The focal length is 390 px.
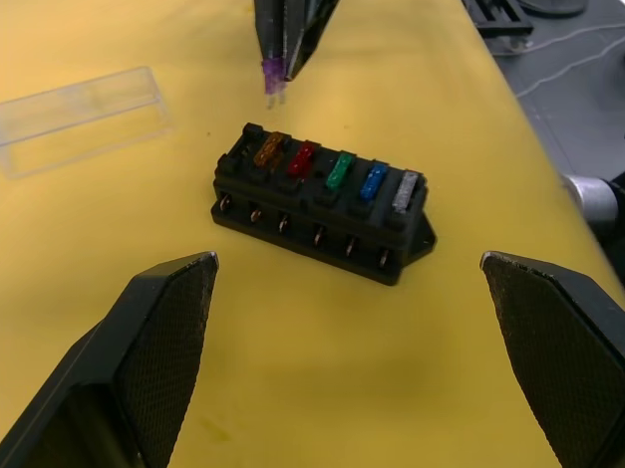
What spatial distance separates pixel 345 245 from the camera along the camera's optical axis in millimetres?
174

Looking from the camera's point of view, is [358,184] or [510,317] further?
[358,184]

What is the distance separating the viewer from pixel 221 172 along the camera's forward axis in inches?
7.00

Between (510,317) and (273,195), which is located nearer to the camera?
(510,317)

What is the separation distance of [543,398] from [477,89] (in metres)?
0.237

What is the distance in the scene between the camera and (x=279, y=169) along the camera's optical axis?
0.178 meters

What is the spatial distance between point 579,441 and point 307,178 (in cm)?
13.1

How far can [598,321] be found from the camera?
0.209 ft

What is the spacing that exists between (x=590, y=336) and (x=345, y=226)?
10.7 centimetres

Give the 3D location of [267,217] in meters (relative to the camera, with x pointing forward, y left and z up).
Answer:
(0.183, 0.021, 0.008)

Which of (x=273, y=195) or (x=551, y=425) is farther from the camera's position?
(x=273, y=195)

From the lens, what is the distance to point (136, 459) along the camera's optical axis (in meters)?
0.063

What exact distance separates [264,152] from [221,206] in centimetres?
3.3

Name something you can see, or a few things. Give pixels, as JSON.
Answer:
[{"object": "clear cover", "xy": [78, 117]}]

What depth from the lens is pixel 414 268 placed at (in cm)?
18.6

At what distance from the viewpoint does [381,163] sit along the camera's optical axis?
0.172m

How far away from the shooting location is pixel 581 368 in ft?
0.210

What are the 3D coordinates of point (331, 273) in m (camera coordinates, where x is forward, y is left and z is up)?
(0.185, -0.009, -0.018)
